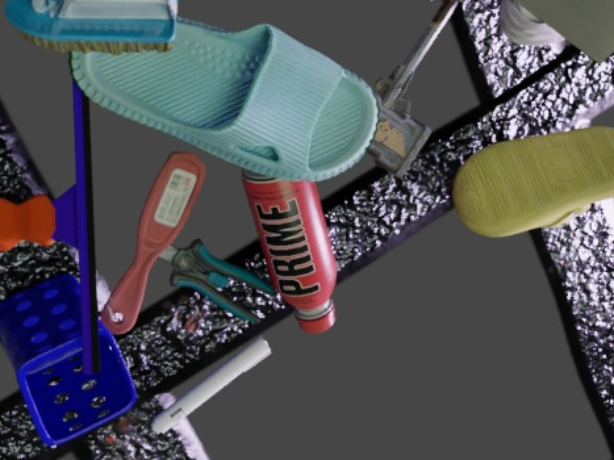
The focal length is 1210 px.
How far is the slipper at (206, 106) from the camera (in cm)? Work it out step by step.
Edge pixels: (74, 53), (342, 173)
Real size across the view ≈ 24.3 cm
Size in the image = √((342 − 74)² + (173 − 53)²) = 294 px
Depth = focal length × real size ÷ size in the image = 1210 × 24.3 ÷ 294 = 100.0 cm
